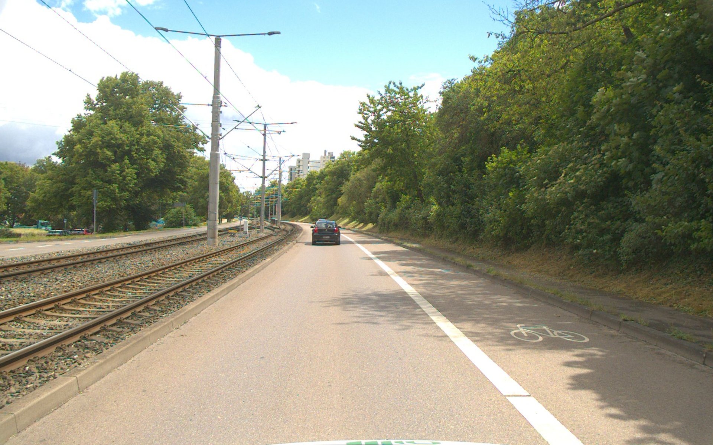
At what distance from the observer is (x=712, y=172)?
9571mm

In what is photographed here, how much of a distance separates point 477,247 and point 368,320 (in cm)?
1661

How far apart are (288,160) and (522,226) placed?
44.1m

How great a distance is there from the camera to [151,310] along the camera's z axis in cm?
1036

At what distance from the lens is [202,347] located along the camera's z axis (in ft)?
23.8

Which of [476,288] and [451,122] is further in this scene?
[451,122]

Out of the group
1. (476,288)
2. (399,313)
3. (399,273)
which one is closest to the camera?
(399,313)

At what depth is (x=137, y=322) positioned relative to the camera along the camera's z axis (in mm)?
9228

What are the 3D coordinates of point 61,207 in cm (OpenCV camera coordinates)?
(-2524, -95, 5037)

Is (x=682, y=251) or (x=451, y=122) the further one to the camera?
(x=451, y=122)

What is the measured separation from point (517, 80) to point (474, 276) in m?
7.39

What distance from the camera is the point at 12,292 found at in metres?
11.3

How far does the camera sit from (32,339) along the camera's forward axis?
8023 millimetres

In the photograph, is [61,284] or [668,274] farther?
[61,284]

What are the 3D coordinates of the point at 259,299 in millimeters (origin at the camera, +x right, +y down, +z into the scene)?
(-1979, 1475, 11544)

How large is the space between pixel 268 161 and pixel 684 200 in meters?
54.1

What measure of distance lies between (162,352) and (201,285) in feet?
24.6

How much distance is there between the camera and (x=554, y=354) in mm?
7061

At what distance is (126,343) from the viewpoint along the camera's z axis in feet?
22.4

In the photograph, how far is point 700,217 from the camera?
10.4 meters

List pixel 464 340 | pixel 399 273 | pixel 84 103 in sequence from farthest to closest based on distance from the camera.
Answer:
pixel 84 103 > pixel 399 273 > pixel 464 340

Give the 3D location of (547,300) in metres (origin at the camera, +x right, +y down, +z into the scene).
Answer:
(3.65, 1.54, 11.83)

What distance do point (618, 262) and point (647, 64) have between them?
159 inches
